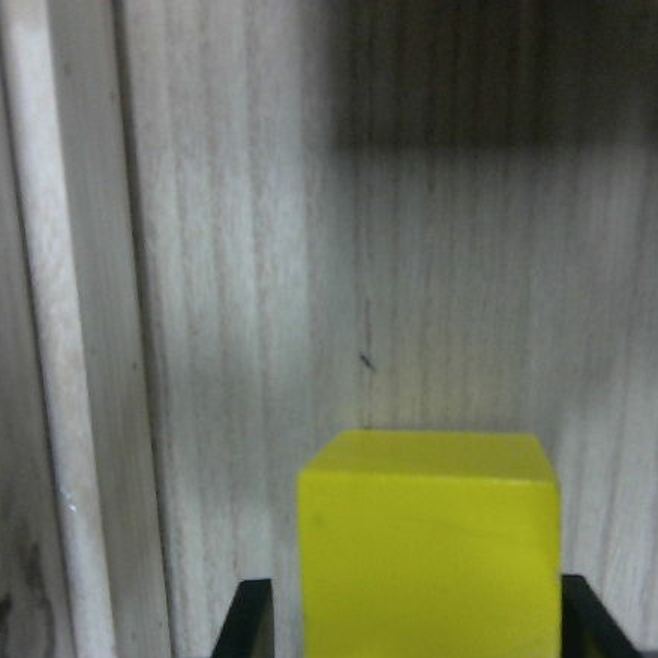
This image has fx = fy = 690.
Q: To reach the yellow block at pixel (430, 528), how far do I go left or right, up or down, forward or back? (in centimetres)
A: right: 0 cm, then up: 3 cm, then back: 2 cm
